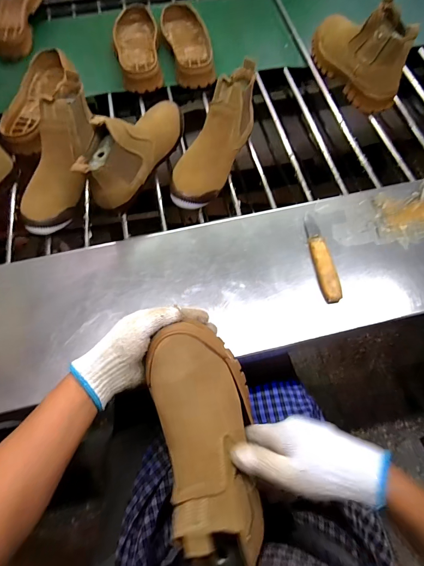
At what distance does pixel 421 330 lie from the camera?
3.827ft

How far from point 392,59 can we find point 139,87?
530 mm

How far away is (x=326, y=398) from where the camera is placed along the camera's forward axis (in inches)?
44.40

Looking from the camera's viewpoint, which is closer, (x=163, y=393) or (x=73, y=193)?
(x=163, y=393)

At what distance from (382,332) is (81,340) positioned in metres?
1.119

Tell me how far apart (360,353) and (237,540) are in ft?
3.375

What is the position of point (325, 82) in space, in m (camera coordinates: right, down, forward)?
(0.272, -0.483, 0.775)

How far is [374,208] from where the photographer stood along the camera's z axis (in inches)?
22.55

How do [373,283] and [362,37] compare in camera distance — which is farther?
[362,37]

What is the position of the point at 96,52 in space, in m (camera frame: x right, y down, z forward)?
(-0.294, -0.585, 0.820)

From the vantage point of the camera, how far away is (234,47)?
87.4 cm

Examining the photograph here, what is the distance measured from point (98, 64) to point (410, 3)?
836mm

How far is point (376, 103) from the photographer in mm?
706

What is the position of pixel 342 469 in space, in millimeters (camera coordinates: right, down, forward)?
(133, 189, 328)

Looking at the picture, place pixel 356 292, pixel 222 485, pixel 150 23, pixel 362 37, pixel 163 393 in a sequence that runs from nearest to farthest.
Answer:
1. pixel 222 485
2. pixel 163 393
3. pixel 356 292
4. pixel 362 37
5. pixel 150 23

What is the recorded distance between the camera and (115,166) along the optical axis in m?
0.529

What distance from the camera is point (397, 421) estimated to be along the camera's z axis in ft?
3.544

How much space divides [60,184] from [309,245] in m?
0.450

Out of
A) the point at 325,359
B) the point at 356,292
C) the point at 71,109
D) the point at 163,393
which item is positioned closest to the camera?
the point at 163,393

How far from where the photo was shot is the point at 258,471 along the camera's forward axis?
0.335m

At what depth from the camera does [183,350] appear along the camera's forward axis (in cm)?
38.6

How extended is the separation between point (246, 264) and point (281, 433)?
260mm

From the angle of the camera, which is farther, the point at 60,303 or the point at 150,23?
the point at 150,23
